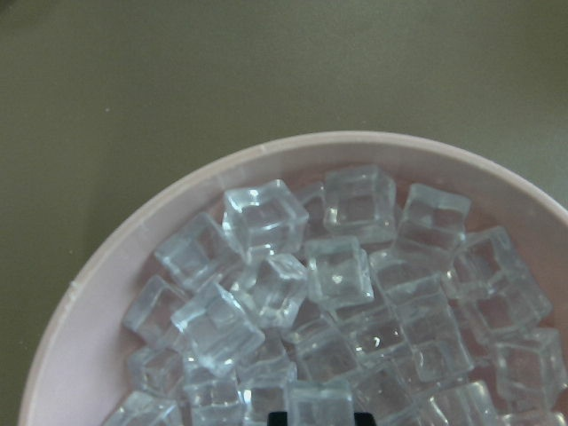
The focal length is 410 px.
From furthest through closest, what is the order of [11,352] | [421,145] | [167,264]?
[11,352]
[167,264]
[421,145]

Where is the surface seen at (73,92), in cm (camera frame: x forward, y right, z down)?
(22.1, -11.4, -6.4)

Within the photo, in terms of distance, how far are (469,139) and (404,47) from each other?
63 mm

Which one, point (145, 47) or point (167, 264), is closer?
point (167, 264)

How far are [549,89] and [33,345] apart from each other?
0.319m

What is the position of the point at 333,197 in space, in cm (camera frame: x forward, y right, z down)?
(15.5, 1.8, -0.5)

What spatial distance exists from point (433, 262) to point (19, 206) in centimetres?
21.1

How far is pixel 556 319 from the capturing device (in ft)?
0.529

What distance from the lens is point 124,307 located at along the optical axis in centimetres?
14.9

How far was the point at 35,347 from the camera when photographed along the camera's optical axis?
220 millimetres

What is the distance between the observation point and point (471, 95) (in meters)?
0.229

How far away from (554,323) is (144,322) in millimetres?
160

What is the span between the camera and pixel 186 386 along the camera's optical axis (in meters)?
0.162

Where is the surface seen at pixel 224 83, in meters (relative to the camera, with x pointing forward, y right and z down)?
(0.224, -0.033, -0.070)

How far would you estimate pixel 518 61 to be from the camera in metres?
0.231

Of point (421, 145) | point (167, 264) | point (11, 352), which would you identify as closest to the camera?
point (421, 145)

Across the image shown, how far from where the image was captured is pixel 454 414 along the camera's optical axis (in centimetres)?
16.7

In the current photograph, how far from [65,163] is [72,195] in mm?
18

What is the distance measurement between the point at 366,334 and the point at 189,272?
7.6 cm

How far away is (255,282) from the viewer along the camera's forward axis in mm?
159

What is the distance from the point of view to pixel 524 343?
0.163 m

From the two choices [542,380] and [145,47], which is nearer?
[542,380]
